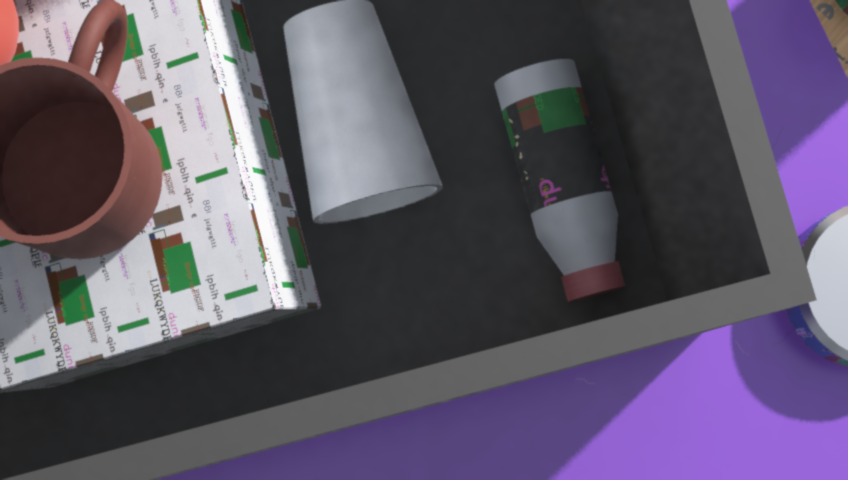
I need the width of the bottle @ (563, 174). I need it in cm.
4.2

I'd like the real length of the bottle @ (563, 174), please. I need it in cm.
12.0

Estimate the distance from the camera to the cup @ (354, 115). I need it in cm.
69.9

